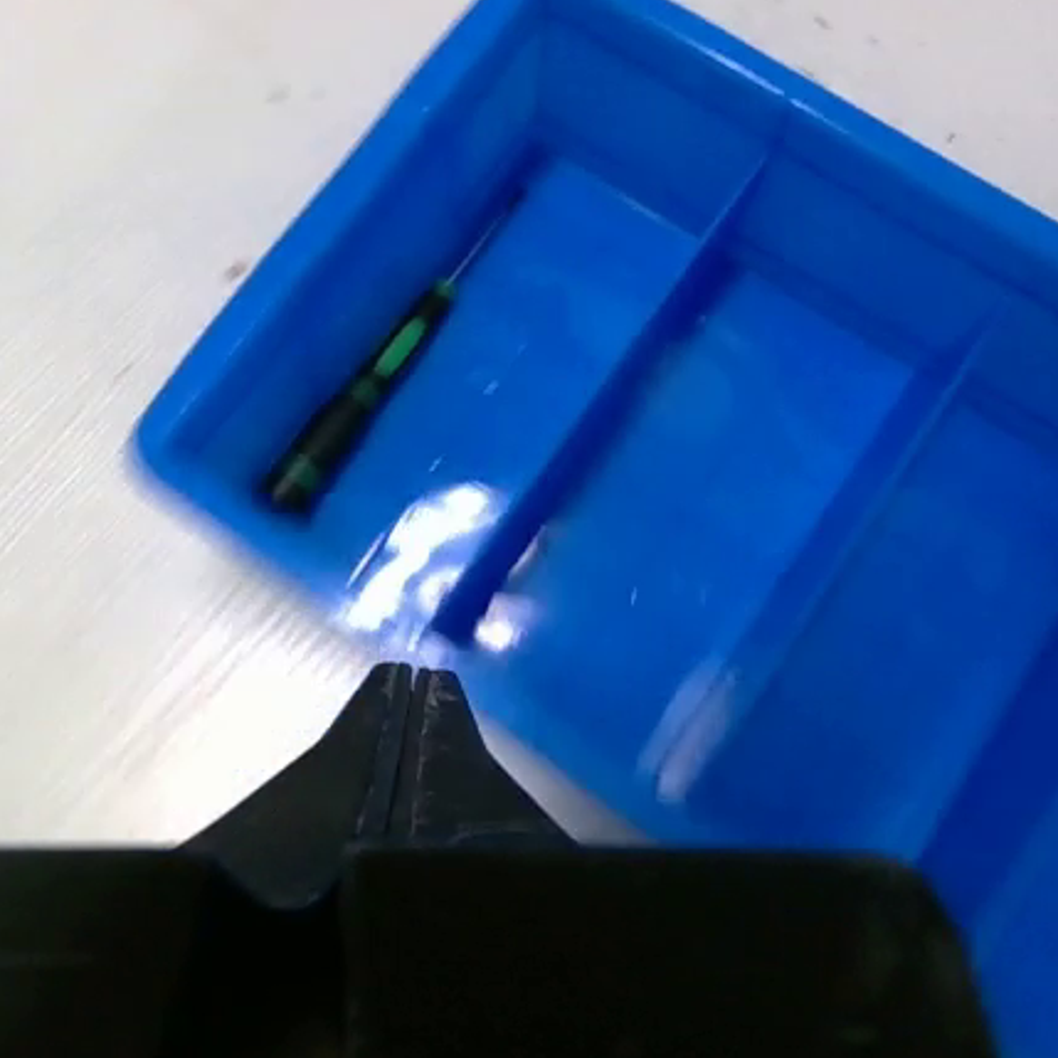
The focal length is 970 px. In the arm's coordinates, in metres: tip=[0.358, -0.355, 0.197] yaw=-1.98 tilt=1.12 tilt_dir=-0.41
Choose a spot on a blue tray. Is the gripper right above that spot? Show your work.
Blue tray: pixel (800, 484)
Spot straight below the gripper: (431, 757)
Gap right in the image ≈ 0.126 m
Gap up in the image ≈ 0.093 m
Image right, in the arm's axes = (cos(yaw), sin(yaw)) = (cos(-1.98), sin(-1.98)) = (-0.398, -0.917)
Image up, in the arm's axes = (-sin(yaw), cos(yaw)) = (0.917, -0.398)
Move = gap right × image right + gap up × image up = 0.126 × (-0.398, -0.917) + 0.093 × (0.917, -0.398) = (0.035, -0.153) m
New position = tip + move = (0.358, -0.355) + (0.035, -0.153) = (0.393, -0.508) m
Length of the move = √(0.035² + (-0.153)²) = 0.157 m
Lined up (within 0.02 m)? 0.157 ≥ 0.02, so no
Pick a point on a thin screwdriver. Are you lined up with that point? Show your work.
Thin screwdriver: pixel (329, 437)
Spot straight below the gripper: (431, 757)
Gap right in the image ≈ -0.035 m
Gap up in the image ≈ 0.103 m
Image right, in the arm's axes = (cos(yaw), sin(yaw)) = (cos(-1.98), sin(-1.98)) = (-0.398, -0.917)
Image up, in the arm's axes = (-sin(yaw), cos(yaw)) = (0.917, -0.398)
Move = gap right × image right + gap up × image up = -0.035 × (-0.398, -0.917) + 0.103 × (0.917, -0.398) = (0.108, -0.009) m
New position = tip + move = (0.358, -0.355) + (0.108, -0.009) = (0.466, -0.364) m
Length of the move = √(0.108² + (-0.009)²) = 0.108 m
Lined up (within 0.02 m)? 0.108 ≥ 0.02, so no
